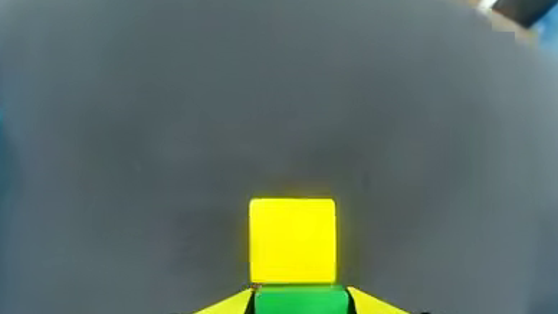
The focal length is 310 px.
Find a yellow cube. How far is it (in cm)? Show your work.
Location: (294, 229)
Endpoints: (250, 241), (335, 241)
Apparent size = 335 − 250 = 85 px
Real size ≈ 3.0 cm
Depth = focal length × real size / apparent size = 310 × 3.0 / 85 = 10.9 cm
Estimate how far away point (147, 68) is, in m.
0.137
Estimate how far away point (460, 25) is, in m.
0.171
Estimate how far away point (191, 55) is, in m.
0.142
